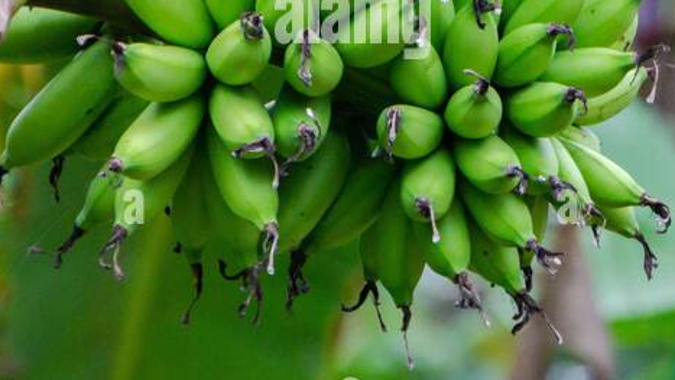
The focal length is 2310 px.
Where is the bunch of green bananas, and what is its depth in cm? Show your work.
Pixel: (340, 65)
Edges: (19, 20), (633, 98)
Size in pixels = sqrt((633 - 19)^2 + (98 - 20)^2) = 619 px
Actual size: about 42.9 cm
Distance = focal length * actual size / size in pixels = 2310 * 42.9 / 619 = 160.1 cm
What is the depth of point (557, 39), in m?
1.604
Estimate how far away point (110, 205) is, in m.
1.540
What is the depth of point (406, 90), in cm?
156.7
